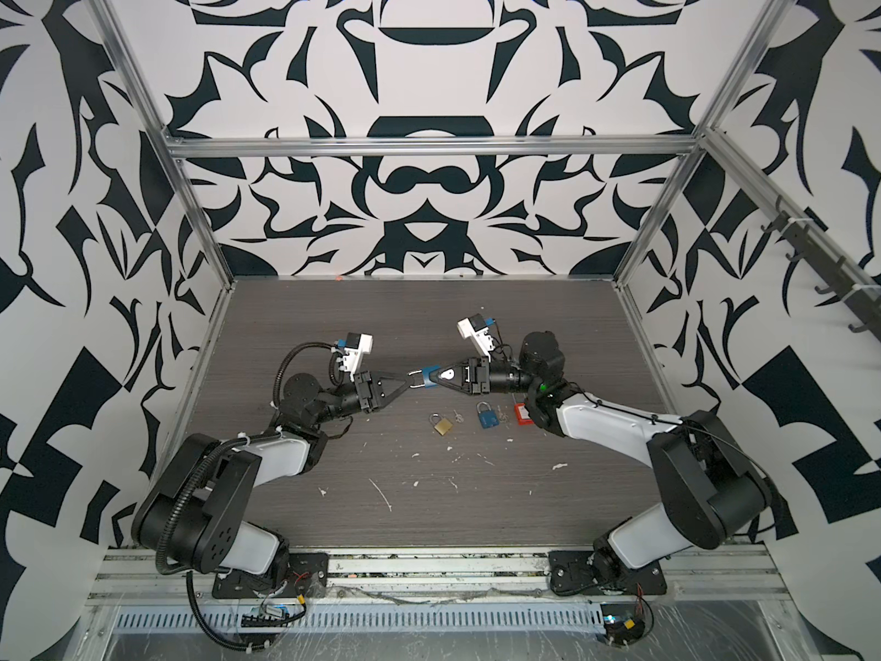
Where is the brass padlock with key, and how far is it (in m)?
(441, 425), 0.947 m
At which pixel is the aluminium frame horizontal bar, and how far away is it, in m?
(437, 146), 0.957 m
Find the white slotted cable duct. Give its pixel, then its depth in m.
(126, 620), 0.715 m
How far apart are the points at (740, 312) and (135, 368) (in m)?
1.251
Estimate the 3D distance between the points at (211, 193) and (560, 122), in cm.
85.9
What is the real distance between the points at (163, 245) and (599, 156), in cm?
105.4
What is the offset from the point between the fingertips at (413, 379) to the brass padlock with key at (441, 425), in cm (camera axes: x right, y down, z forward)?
6.8, 13.0, 19.0
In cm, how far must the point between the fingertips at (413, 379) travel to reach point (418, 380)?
1.0
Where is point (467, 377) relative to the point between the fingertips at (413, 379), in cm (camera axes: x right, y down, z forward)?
9.5, -0.7, -2.0
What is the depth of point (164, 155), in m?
0.954
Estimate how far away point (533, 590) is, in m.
0.745
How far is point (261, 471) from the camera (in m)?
0.541
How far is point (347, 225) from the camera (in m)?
1.139
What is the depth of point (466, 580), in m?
0.756
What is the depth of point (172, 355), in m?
1.014
